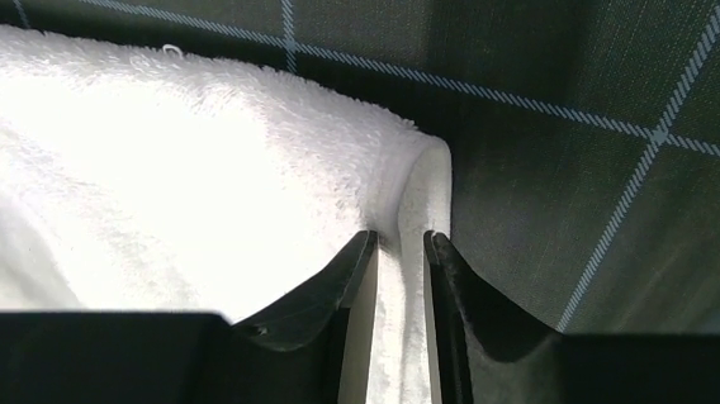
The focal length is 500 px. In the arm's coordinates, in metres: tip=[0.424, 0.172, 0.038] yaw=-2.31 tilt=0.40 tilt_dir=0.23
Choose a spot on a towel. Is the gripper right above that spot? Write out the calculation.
Towel: at (173, 183)
Going straight down, the gripper lands at: (401, 232)
Error right in the picture ~ -0.085 m
Error up in the picture ~ -0.002 m
Picture right, in the arm's axes = (cos(yaw), sin(yaw)) = (cos(-2.31), sin(-2.31)) = (-0.674, -0.739)
Picture up, in the arm's axes = (-sin(yaw), cos(yaw)) = (0.739, -0.674)
Move = error right * picture right + error up * picture up = -0.085 * (-0.674, -0.739) + (-0.002) * (0.739, -0.674) = (0.056, 0.064) m
Goal = tip + move = (0.424, 0.172) + (0.056, 0.064) = (0.480, 0.236) m
Distance to move = sqrt(0.056**2 + 0.064**2) = 0.085 m
Lined up (within 0.02 m)? 0.085 >= 0.02, so no
